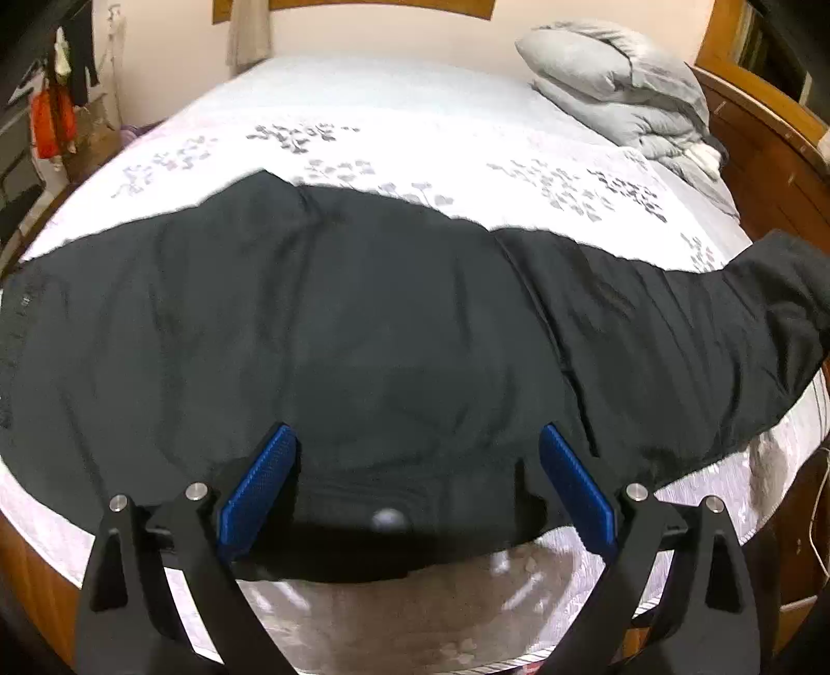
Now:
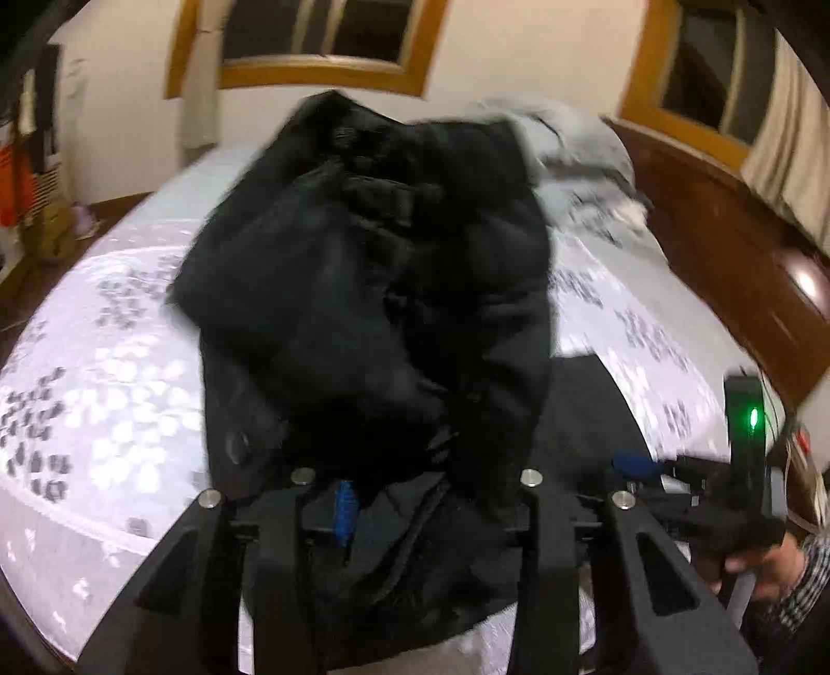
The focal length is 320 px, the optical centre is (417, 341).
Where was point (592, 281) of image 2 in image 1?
[658, 199]
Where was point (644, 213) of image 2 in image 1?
[717, 158]
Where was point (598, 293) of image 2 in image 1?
[663, 210]
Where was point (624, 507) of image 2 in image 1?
on the gripper
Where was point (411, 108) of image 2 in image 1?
[480, 27]
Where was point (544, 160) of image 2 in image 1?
[612, 78]
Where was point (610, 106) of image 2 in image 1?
[686, 51]
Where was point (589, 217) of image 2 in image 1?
[660, 147]
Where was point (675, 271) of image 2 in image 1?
[744, 226]
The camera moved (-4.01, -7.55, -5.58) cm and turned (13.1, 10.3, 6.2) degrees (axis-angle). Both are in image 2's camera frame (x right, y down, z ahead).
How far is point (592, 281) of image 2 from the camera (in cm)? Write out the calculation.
Match in image 1: (658, 199)
Lens distortion: too large to triangulate
Depth ≈ 67.8 cm
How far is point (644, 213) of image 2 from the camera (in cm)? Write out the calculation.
Match in image 1: (717, 158)
Lens distortion: too large to triangulate
Depth ≈ 100.5 cm
